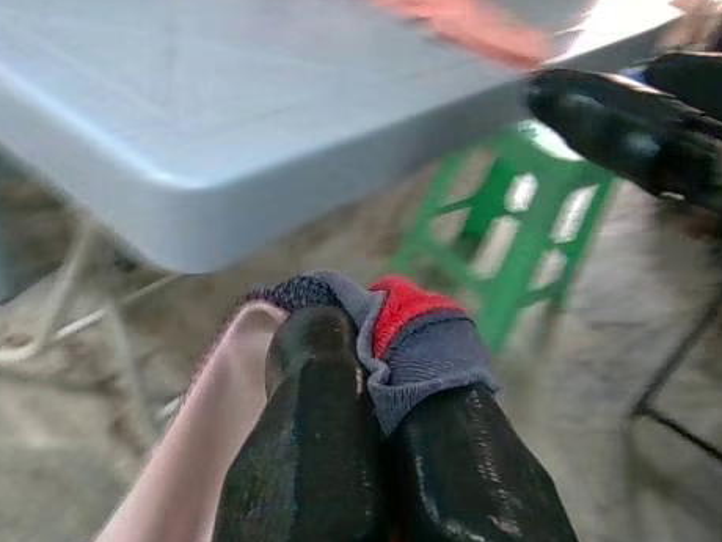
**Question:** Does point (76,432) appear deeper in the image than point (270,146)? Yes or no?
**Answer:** Yes.

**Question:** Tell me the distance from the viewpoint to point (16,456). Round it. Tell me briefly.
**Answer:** The camera depth at point (16,456) is 34in.

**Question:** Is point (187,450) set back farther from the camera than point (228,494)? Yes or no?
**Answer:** Yes.

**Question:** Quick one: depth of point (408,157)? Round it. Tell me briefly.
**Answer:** From the lens, point (408,157) is about 13in away.

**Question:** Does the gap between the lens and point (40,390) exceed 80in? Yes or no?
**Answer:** No.

